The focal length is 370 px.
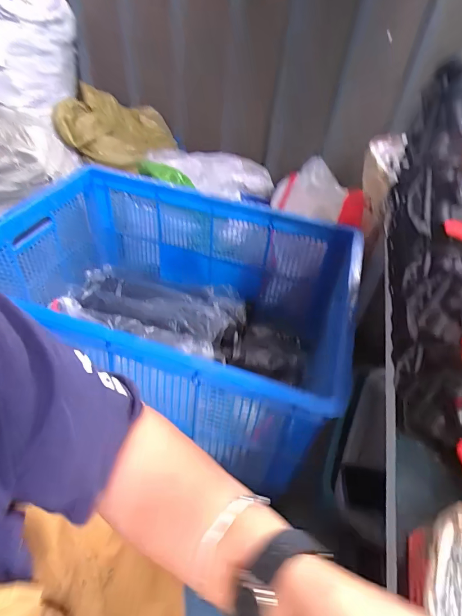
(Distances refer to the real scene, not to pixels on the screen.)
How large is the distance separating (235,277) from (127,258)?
13.96 inches

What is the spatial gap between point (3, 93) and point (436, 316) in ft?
5.006

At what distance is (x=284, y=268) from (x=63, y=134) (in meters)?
0.980

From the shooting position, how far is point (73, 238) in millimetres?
1070

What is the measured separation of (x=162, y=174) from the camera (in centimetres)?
106.3

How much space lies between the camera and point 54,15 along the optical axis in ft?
4.090

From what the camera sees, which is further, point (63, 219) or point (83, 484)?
point (63, 219)

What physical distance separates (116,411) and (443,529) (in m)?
0.279

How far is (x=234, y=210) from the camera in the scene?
3.147 ft

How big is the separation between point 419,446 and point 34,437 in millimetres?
386

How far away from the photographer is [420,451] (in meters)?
0.407

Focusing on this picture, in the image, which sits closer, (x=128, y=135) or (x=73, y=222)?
(x=73, y=222)

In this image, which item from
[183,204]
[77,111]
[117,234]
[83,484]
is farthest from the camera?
[77,111]

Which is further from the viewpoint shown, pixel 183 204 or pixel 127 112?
pixel 127 112

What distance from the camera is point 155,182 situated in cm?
99.0

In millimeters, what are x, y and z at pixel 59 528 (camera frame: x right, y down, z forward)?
(-186, 239, 396)

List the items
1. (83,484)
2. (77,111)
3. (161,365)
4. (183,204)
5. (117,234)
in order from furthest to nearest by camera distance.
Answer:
(77,111), (117,234), (183,204), (161,365), (83,484)

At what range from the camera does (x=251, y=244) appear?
40.54 inches

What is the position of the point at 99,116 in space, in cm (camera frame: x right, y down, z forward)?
(-49.8, -72.9, 138.8)

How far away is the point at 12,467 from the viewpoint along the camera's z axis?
0.689 ft

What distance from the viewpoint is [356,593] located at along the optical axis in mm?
189

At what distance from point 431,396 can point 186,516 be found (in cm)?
29.7

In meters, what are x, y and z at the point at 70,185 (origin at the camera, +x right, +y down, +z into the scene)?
(-0.432, -0.331, 0.985)
